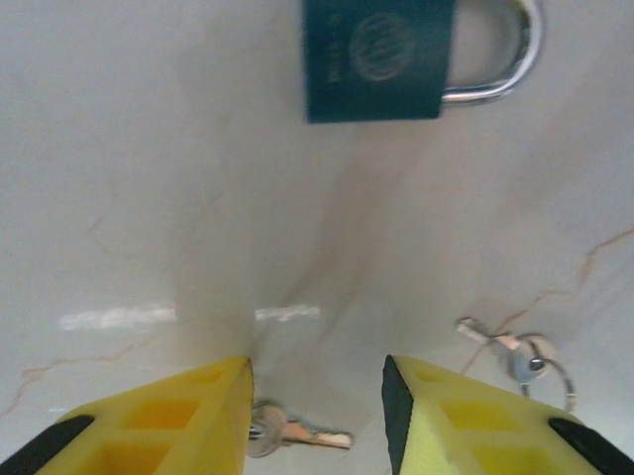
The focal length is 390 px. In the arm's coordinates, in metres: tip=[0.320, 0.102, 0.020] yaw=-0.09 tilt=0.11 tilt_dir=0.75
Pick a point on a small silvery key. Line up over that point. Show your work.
Small silvery key: pixel (297, 433)
Going straight down, the gripper lands at: (318, 359)
Gap right in the image ≈ -0.006 m
Gap up in the image ≈ -0.027 m
Image right, in the arm's axes = (cos(yaw), sin(yaw)) = (cos(-0.09), sin(-0.09)) = (0.996, -0.090)
Image up, in the arm's axes = (-sin(yaw), cos(yaw)) = (0.090, 0.996)
Move = gap right * image right + gap up * image up = -0.006 * (0.996, -0.090) + (-0.027) * (0.090, 0.996) = (-0.008, -0.026) m
New position = tip + move = (0.320, 0.102) + (-0.008, -0.026) = (0.312, 0.076) m
Length of the move = sqrt((-0.008)^2 + (-0.026)^2) = 0.027 m
Already lined up (within 0.02 m)? 0.027 >= 0.02, so no
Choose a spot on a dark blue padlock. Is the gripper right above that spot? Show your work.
Dark blue padlock: pixel (378, 57)
Going straight down, the gripper lands at: (318, 359)
Gap right in the image ≈ 0.009 m
Gap up in the image ≈ 0.070 m
Image right, in the arm's axes = (cos(yaw), sin(yaw)) = (cos(-0.09), sin(-0.09)) = (0.996, -0.090)
Image up, in the arm's axes = (-sin(yaw), cos(yaw)) = (0.090, 0.996)
Move = gap right * image right + gap up * image up = 0.009 * (0.996, -0.090) + 0.070 * (0.090, 0.996) = (0.015, 0.069) m
New position = tip + move = (0.320, 0.102) + (0.015, 0.069) = (0.335, 0.171) m
Length of the move = sqrt(0.015^2 + 0.069^2) = 0.071 m
Lined up (within 0.02 m)? 0.071 >= 0.02, so no
